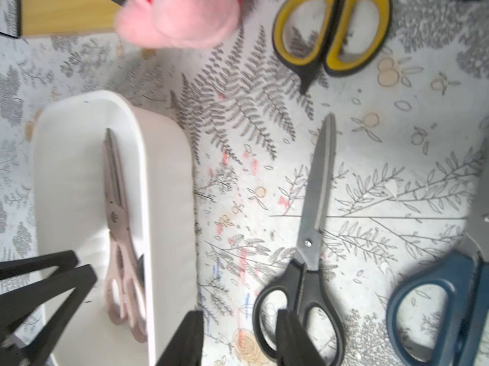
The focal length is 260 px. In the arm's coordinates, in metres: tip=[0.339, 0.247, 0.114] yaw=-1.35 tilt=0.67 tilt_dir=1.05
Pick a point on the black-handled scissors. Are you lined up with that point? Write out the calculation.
Black-handled scissors: pixel (299, 282)
Spot straight below the gripper: (310, 253)
Gap right in the picture ≈ -0.008 m
Gap up in the picture ≈ -0.020 m
Picture right, in the arm's axes = (cos(yaw), sin(yaw)) = (cos(-1.35), sin(-1.35)) = (0.219, -0.976)
Picture up, in the arm's axes = (-sin(yaw), cos(yaw)) = (0.976, 0.219)
Move = gap right × picture right + gap up × picture up = -0.008 × (0.219, -0.976) + (-0.020) × (0.976, 0.219) = (-0.021, 0.003) m
Target = tip + move = (0.339, 0.247) + (-0.021, 0.003) = (0.318, 0.250) m
Distance to move = √((-0.021)² + 0.003²) = 0.021 m
Lined up (within 0.02 m)? 0.021 ≥ 0.02, so no
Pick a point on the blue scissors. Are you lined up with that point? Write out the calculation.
Blue scissors: pixel (472, 274)
Spot straight below the gripper: (310, 253)
Gap right in the picture ≈ 0.084 m
Gap up in the picture ≈ 0.004 m
Picture right, in the arm's axes = (cos(yaw), sin(yaw)) = (cos(-1.35), sin(-1.35)) = (0.219, -0.976)
Picture up, in the arm's axes = (-sin(yaw), cos(yaw)) = (0.976, 0.219)
Move = gap right × picture right + gap up × picture up = 0.084 × (0.219, -0.976) + 0.004 × (0.976, 0.219) = (0.022, -0.081) m
Target = tip + move = (0.339, 0.247) + (0.022, -0.081) = (0.361, 0.166) m
Distance to move = √(0.022² + (-0.081)²) = 0.084 m
Lined up (within 0.02 m)? 0.084 ≥ 0.02, so no
